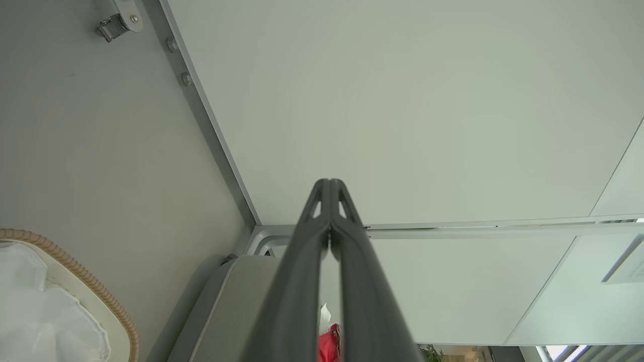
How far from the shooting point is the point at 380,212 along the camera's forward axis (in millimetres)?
848

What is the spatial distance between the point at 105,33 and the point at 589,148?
1235mm

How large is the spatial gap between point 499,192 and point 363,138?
45.8 centimetres

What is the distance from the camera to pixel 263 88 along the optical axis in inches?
26.71

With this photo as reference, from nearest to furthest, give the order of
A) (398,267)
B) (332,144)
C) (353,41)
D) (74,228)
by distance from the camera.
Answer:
(74,228)
(353,41)
(332,144)
(398,267)

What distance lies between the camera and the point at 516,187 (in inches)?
28.33

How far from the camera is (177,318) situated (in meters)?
0.62

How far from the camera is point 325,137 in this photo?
2.400 ft

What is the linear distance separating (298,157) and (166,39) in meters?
0.51

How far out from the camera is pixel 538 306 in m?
0.97

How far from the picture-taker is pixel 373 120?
0.69 metres

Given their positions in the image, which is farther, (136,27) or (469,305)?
(469,305)

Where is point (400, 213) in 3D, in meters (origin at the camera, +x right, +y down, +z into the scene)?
(0.270, 0.082, 0.838)

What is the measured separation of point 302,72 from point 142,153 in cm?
45.0

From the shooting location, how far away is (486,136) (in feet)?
2.15

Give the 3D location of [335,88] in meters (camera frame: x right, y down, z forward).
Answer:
(0.035, -0.272, 0.656)

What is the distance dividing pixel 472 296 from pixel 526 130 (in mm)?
714

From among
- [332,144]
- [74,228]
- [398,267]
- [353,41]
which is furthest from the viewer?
[398,267]

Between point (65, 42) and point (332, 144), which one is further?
point (332, 144)

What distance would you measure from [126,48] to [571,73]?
1064mm

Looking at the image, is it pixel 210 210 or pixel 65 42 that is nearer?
pixel 65 42

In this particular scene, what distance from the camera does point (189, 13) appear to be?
59.9 centimetres

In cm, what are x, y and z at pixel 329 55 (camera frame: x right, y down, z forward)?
(1.9, -34.1, 61.6)
